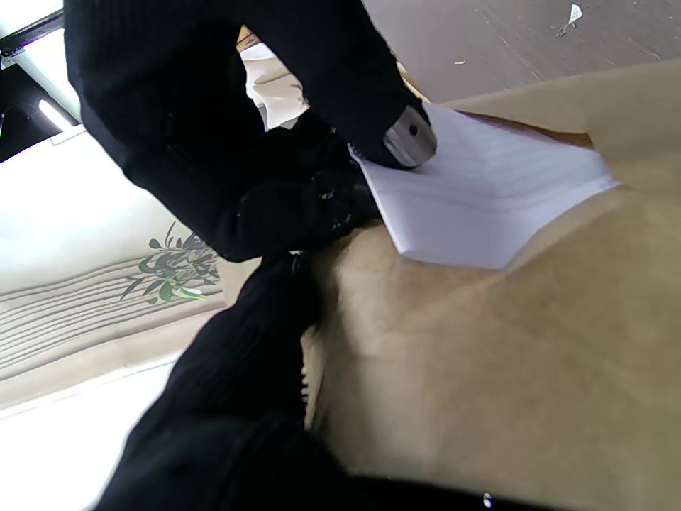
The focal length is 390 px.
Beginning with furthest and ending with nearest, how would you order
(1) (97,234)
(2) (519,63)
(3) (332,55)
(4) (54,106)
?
(4) (54,106) → (1) (97,234) → (2) (519,63) → (3) (332,55)

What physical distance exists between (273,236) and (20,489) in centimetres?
64.5

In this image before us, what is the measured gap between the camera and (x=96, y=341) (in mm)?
639

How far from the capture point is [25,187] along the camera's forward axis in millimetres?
989

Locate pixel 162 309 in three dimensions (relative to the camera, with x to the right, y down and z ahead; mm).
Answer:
(-311, 93, 672)

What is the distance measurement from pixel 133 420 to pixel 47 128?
396.8cm

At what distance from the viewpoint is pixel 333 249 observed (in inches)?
4.51

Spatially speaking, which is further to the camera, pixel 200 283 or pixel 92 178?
pixel 92 178

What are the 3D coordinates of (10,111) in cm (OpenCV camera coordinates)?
(-274.9, -120.3, 320.9)

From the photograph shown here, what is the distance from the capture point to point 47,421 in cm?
56.0

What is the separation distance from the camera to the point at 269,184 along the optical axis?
0.393ft

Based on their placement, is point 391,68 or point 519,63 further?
point 519,63

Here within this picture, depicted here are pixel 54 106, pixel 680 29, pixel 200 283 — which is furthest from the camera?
pixel 54 106

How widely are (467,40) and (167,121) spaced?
0.520 metres

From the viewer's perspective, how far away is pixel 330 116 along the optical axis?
0.100 metres

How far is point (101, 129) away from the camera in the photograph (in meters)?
0.107

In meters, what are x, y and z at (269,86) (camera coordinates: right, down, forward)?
(-0.184, -0.439, 1.019)

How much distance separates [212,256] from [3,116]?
11.851 feet

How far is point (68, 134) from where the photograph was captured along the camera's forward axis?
1097 mm

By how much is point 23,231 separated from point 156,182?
1.044 meters

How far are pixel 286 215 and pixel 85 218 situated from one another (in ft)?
3.210

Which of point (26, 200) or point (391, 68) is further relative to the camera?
point (26, 200)

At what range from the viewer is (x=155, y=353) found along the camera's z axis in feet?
1.986
